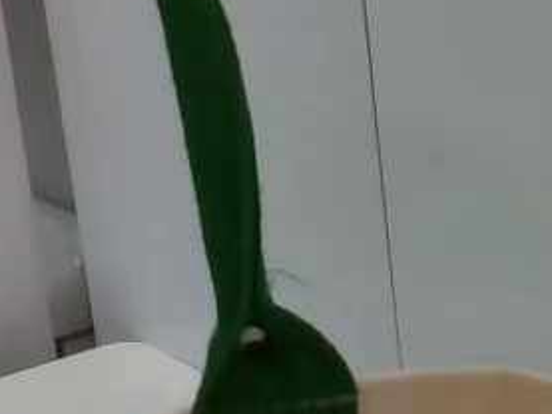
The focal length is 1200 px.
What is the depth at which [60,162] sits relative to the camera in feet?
3.140

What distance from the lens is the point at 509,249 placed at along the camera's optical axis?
513mm

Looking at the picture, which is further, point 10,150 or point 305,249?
point 10,150

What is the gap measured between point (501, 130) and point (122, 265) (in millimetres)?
453

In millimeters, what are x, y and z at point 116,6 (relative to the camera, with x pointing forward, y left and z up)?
(814, 107, 135)

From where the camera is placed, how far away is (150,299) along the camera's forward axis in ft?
2.838

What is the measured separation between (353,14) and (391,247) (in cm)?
11.5

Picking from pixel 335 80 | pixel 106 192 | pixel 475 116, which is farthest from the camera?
pixel 106 192

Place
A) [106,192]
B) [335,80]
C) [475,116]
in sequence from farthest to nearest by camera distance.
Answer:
[106,192] > [335,80] > [475,116]

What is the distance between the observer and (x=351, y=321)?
2.078 ft

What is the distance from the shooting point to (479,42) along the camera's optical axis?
0.502m

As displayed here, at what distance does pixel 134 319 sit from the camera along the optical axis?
0.898m

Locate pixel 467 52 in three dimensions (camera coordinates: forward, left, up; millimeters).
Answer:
(510, -82, 66)

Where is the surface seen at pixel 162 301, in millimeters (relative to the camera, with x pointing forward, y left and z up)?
(849, 79, -66)

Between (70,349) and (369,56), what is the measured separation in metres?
0.501

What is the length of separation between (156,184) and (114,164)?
65 mm

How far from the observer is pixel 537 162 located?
48.5cm

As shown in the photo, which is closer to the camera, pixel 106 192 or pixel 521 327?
pixel 521 327

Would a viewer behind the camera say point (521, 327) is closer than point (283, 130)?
Yes

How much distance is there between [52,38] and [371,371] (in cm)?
42.9

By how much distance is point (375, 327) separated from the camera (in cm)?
61.6

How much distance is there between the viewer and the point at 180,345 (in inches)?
32.99
